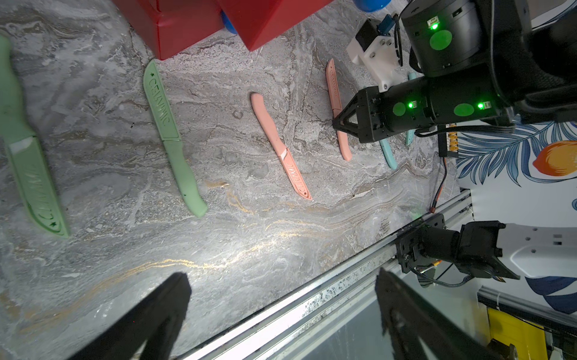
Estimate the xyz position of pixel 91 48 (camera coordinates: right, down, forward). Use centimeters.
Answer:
(-19.2, -11.4, 20.1)

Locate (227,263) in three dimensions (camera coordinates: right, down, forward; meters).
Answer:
(-0.072, 0.110, 0.254)

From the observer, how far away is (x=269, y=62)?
0.300 metres

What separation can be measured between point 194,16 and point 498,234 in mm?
554

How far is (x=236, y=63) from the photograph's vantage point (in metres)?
0.275

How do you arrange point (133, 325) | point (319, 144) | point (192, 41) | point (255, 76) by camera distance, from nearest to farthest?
point (133, 325), point (192, 41), point (255, 76), point (319, 144)

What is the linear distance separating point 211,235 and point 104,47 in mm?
218

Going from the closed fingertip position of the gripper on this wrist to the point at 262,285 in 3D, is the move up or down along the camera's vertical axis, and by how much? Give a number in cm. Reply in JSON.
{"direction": "down", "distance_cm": 9.6}

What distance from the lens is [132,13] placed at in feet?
0.627

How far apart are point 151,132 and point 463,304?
2.650ft

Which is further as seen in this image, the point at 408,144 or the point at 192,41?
the point at 408,144

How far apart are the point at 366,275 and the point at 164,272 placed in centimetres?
33.1

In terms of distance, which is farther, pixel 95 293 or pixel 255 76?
pixel 255 76

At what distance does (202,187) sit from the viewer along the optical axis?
0.805 ft

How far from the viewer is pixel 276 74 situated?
12.00 inches

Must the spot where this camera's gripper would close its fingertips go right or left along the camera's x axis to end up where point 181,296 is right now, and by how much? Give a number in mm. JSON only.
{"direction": "left", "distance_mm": 47}

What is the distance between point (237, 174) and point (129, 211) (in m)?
0.119

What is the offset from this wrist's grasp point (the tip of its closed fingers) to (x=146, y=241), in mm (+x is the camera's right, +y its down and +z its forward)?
(-147, 20, 120)

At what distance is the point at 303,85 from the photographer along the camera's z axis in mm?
329

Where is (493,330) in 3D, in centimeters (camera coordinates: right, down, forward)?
(63.6, 45.6, 61.6)

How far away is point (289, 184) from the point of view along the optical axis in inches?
12.05

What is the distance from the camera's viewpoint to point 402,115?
26.6 cm

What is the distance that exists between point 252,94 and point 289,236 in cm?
20.0

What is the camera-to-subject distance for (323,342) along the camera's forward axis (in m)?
0.317

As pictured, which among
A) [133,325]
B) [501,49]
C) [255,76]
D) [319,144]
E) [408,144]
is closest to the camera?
[133,325]

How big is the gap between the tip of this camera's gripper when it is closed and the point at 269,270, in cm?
20.4

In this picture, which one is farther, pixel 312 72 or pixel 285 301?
pixel 312 72
